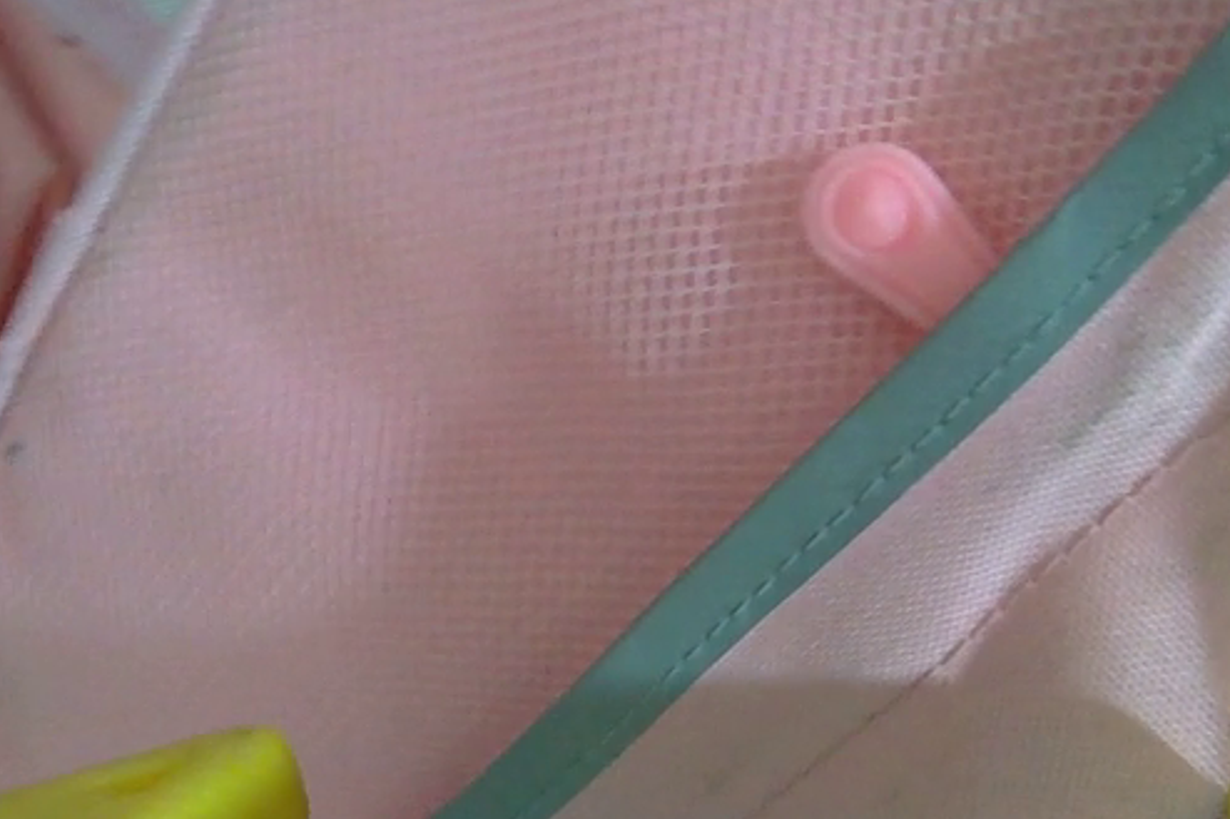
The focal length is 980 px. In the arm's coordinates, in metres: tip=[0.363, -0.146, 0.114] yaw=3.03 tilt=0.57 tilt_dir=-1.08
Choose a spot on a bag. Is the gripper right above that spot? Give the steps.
Bag: pixel (725, 638)
Going straight down, the gripper lands at: (816, 728)
Gap right in the picture ~ -0.008 m
Gap up in the picture ~ 0.011 m
Picture right, in the arm's axes = (cos(yaw), sin(yaw)) = (cos(3.03), sin(3.03)) = (-0.994, 0.111)
Picture up, in the arm's axes = (-sin(yaw), cos(yaw)) = (-0.111, -0.994)
Move = gap right * picture right + gap up * picture up = -0.008 * (-0.994, 0.111) + 0.011 * (-0.111, -0.994) = (0.007, -0.012) m
Goal = tip + move = (0.363, -0.146) + (0.007, -0.012) = (0.370, -0.158) m
Distance to move = sqrt(0.007**2 + (-0.012)**2) = 0.014 m
Lined up (within 0.02 m)? 0.014 < 0.02, so yes
